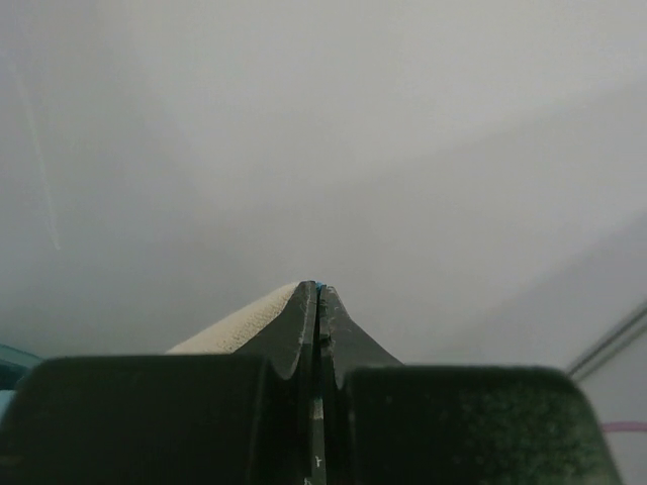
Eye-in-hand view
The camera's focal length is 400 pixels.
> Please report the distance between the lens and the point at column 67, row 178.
Approximately 39.3 cm.
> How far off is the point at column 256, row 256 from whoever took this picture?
About 50.1 cm.
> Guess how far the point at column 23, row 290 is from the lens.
About 47.3 cm from the camera.
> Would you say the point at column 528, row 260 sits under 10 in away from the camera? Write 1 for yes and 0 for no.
0
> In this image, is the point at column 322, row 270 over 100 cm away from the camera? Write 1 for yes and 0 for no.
0
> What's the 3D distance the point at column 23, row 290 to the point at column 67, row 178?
Looks like 18.1 cm.
